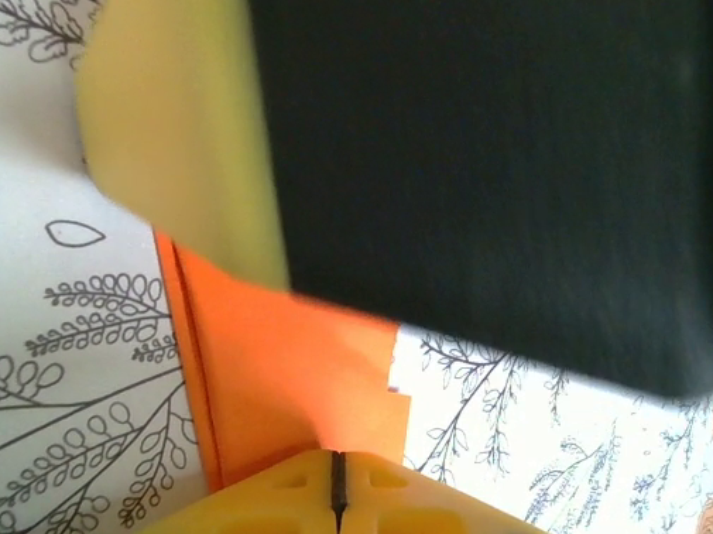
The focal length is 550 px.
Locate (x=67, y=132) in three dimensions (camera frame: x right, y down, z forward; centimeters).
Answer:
(-3.7, -1.7, 6.8)

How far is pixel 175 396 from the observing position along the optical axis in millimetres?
78

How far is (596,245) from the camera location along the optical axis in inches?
1.56

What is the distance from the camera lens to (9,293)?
6.4 centimetres

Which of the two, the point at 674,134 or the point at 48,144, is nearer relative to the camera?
the point at 674,134

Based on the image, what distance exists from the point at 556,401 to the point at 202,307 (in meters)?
0.113

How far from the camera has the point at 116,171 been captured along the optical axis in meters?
0.062

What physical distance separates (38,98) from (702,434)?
0.904 ft

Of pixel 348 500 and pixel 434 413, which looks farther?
pixel 434 413

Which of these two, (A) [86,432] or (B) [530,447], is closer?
(A) [86,432]

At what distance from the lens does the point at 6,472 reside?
0.063 meters

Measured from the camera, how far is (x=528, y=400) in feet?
0.476

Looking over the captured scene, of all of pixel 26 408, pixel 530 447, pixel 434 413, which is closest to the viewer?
pixel 26 408

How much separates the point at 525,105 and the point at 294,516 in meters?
0.056

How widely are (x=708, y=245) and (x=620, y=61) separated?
0.014 m

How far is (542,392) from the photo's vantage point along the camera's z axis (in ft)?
0.491

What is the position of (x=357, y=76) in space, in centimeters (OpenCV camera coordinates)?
(0.0, -1.4, 4.0)

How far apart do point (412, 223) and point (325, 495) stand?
0.156 feet

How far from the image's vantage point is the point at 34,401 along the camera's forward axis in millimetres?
65

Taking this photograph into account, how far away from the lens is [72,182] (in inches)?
2.71

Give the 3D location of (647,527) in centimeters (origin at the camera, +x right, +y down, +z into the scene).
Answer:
(10.5, 9.4, 20.0)

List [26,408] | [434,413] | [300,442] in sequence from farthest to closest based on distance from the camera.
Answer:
[434,413], [300,442], [26,408]

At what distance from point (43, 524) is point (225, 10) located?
6.4 centimetres
